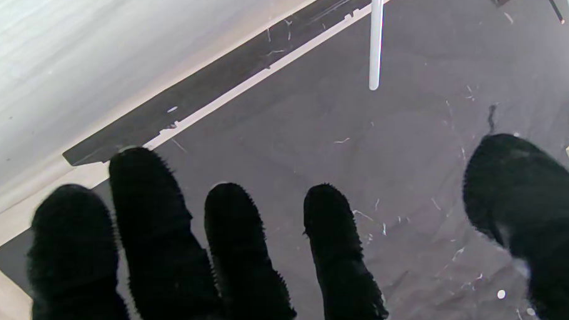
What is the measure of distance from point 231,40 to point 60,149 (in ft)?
0.906

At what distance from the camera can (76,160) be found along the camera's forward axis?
1.648ft

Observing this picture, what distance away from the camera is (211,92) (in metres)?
0.536

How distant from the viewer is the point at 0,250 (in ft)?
1.585

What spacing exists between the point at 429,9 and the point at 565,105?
1.198 feet

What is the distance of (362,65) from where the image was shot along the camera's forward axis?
23.01 inches

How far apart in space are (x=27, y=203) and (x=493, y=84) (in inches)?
31.32

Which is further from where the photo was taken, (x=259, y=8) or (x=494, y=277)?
(x=494, y=277)

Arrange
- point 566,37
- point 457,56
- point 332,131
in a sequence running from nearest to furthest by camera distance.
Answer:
point 332,131 → point 457,56 → point 566,37

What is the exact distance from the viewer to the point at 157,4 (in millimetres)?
306

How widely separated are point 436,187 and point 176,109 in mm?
461

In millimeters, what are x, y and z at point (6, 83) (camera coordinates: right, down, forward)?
(-197, -54, 260)

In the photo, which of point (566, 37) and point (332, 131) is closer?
point (332, 131)

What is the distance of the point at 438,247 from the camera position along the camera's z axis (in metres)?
0.598

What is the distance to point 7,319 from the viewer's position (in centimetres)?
48.2

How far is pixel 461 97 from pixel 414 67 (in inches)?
4.34

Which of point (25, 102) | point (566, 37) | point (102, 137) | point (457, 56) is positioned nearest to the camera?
point (25, 102)

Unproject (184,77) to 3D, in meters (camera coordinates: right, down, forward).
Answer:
(-0.147, -0.120, 0.526)

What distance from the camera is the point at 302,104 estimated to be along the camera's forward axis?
56.4 centimetres

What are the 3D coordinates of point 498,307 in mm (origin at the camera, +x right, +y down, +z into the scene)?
(417, 287, 618)

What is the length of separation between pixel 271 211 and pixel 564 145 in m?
0.627

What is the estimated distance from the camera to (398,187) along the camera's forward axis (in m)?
0.589
